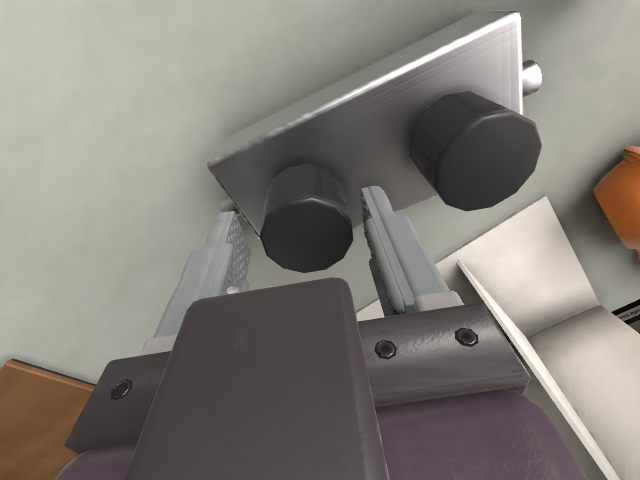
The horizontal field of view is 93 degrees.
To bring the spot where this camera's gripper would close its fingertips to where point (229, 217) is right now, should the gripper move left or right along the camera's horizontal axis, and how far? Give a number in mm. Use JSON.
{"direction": "left", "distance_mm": 35}

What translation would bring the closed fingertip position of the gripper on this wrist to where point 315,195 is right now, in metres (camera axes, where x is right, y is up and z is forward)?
(0.007, 0.010, -0.025)

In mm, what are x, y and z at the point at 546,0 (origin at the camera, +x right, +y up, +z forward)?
(125, 132, 166)

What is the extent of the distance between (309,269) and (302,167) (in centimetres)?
5.3

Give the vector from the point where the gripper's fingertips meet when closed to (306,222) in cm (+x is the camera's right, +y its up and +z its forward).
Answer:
(0.3, -0.1, -2.1)

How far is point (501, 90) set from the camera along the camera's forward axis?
0.503 ft

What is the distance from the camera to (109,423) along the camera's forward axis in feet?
0.208

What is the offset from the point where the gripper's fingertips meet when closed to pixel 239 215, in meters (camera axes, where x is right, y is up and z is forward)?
(-0.044, 0.007, 0.042)

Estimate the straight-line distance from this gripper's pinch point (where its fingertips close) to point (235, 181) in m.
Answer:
0.048

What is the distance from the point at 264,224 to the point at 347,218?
0.038m

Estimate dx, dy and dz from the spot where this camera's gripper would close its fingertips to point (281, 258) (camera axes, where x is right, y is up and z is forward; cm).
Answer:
(-1.0, -1.8, -0.9)

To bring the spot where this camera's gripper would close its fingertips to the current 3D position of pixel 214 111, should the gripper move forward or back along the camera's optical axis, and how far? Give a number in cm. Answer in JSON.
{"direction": "forward", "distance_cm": 3.1}

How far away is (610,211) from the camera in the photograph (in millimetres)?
221

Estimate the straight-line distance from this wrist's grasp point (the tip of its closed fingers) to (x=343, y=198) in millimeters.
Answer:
25

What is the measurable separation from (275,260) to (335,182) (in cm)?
5.1

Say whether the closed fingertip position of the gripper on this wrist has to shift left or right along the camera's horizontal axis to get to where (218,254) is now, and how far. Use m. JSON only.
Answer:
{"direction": "left", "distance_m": 0.032}

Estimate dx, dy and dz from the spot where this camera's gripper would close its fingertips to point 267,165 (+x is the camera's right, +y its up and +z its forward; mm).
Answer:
(-20, 32, 11)

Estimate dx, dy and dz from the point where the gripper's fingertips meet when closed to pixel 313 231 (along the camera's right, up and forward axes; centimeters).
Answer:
(0.6, -0.5, -1.8)

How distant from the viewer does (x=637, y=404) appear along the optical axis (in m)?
0.231

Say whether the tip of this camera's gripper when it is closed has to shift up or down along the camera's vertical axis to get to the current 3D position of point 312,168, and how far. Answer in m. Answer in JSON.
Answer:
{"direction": "up", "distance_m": 0.028}
